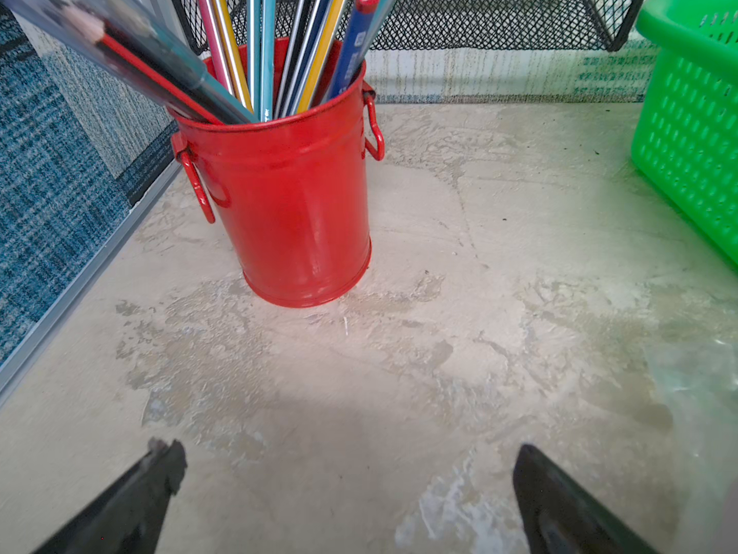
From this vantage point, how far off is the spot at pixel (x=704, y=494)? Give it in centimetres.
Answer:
Around 15.1 cm
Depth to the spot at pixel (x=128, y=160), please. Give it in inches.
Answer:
Around 13.5 in
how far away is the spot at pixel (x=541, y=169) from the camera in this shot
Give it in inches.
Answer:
Around 11.3 in
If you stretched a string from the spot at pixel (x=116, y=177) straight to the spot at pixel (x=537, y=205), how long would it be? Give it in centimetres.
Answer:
Around 38.8 cm
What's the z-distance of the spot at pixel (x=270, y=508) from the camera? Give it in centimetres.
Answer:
Around 14.9 cm
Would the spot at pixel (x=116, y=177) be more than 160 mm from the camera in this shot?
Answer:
Yes
